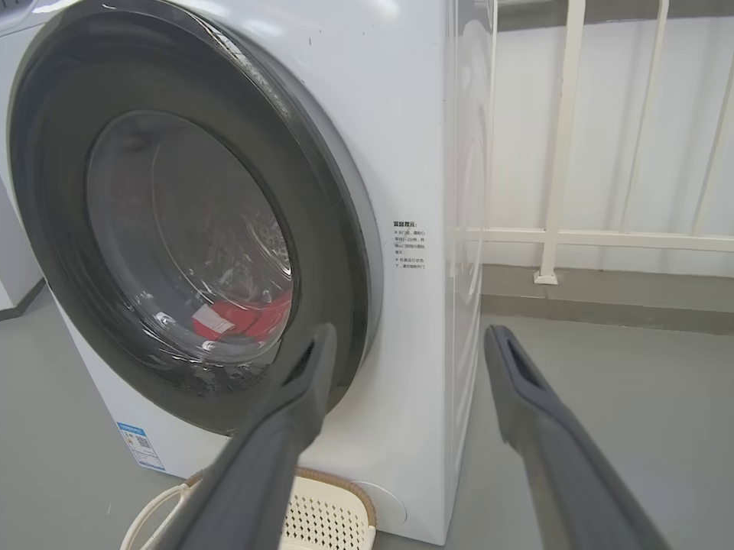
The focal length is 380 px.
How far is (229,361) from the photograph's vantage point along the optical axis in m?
0.52

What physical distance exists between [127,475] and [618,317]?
1.32 meters

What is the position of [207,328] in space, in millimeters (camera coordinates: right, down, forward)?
(-228, 78, 554)

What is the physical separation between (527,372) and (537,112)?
1.29 m

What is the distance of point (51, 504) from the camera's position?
0.70m

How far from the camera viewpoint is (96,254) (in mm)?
529

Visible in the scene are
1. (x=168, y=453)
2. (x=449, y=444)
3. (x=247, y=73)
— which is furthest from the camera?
(x=168, y=453)

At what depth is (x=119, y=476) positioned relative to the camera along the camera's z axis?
29.56 inches

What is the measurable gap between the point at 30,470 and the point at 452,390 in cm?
92.1

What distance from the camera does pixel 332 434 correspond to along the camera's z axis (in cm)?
50.1

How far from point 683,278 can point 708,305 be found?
0.675 ft

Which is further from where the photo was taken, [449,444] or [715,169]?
[715,169]

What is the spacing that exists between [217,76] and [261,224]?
7.89 inches

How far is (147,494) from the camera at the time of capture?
27.67 inches

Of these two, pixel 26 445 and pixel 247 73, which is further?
pixel 26 445

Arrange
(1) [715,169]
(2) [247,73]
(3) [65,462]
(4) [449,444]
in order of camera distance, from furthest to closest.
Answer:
(1) [715,169]
(3) [65,462]
(4) [449,444]
(2) [247,73]

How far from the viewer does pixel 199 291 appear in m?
0.59

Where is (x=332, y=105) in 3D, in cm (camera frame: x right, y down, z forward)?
(-2.9, -14.6, 34.0)

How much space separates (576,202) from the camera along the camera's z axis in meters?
1.20

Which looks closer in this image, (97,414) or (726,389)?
(726,389)

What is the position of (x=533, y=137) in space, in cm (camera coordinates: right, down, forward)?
(53.0, -44.1, 118.8)

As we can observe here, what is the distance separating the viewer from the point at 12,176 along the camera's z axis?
470mm

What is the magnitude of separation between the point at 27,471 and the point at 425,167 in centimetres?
102.1
